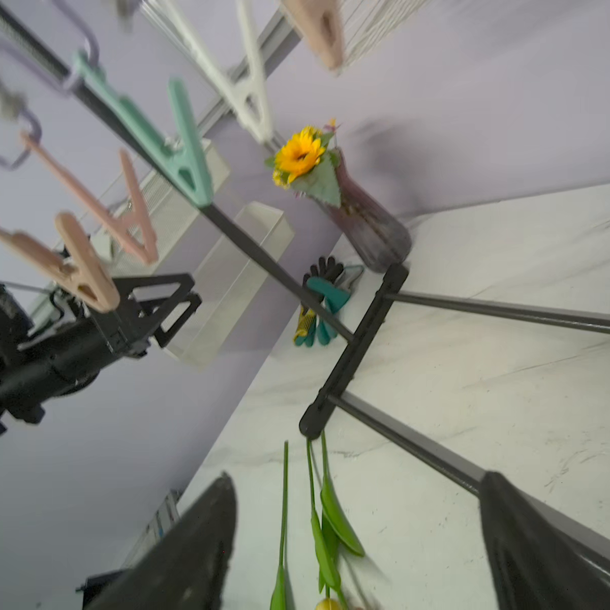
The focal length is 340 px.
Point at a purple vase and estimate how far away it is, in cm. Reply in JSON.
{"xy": [379, 238], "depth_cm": 62.3}
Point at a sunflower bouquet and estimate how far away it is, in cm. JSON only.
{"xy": [305, 161], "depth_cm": 49.2}
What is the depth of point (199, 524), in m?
0.08
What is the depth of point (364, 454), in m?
0.46
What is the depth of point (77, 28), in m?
0.60
